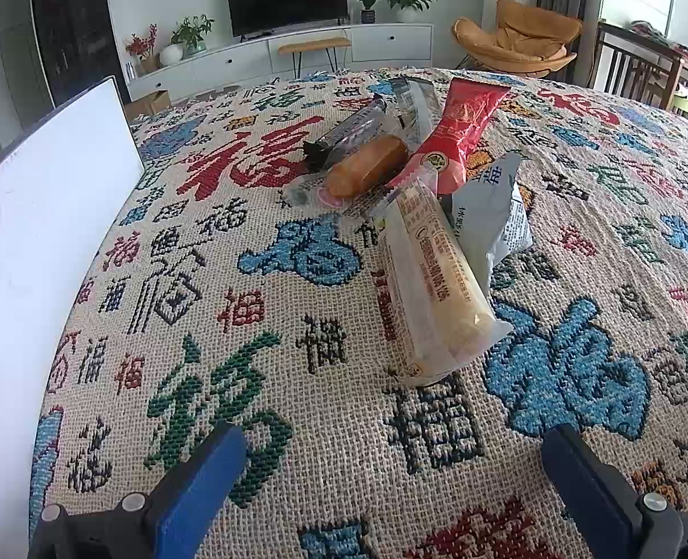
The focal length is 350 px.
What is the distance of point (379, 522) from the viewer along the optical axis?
8.5 cm

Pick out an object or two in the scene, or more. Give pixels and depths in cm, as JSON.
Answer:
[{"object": "dark wrapped bar", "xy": [356, 131], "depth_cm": 23.1}, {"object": "patterned tablecloth", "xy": [331, 447], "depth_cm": 10.3}, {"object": "grey foil bag", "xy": [496, 208], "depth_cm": 12.7}, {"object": "wrapped brown bun", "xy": [368, 165], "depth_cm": 19.0}, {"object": "red packet", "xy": [459, 131], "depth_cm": 17.5}, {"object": "long pale cracker pack", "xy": [436, 282], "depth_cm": 11.7}]

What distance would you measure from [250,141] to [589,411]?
0.971 feet

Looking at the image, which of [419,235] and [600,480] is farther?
[419,235]

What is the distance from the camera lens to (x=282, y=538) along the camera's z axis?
0.08 metres

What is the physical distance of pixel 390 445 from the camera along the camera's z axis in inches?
4.01

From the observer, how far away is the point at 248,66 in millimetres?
2153

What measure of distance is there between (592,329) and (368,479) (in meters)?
0.11

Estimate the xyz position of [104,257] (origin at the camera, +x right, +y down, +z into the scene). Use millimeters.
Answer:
(-160, -20, 195)

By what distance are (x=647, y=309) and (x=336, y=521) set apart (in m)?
0.17

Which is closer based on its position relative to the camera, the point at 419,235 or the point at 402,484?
the point at 402,484

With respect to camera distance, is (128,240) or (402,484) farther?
(128,240)

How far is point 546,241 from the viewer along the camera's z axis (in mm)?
158

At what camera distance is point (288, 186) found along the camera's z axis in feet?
0.69

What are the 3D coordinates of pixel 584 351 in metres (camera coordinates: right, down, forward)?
(0.095, 0.027, 0.114)

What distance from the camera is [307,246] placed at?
172 mm

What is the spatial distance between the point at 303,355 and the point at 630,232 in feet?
0.66

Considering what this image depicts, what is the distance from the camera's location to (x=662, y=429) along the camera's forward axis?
83mm
